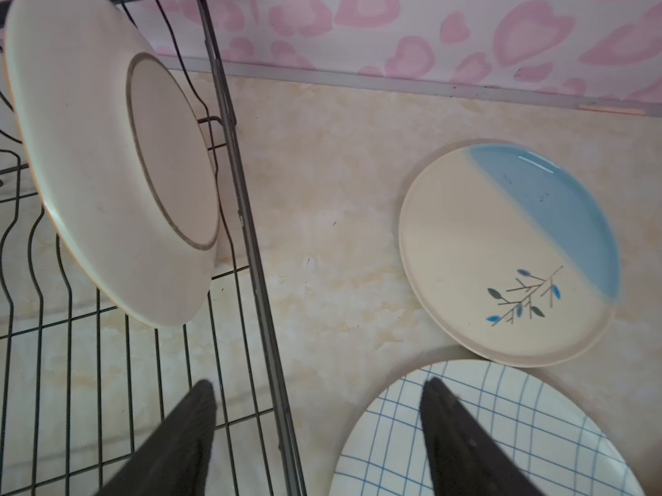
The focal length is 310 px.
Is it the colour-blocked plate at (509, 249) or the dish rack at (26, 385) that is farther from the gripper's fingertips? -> the dish rack
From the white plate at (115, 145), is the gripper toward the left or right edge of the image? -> right
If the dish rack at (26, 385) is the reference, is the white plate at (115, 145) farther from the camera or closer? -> closer
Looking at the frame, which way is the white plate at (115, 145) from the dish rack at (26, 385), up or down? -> up
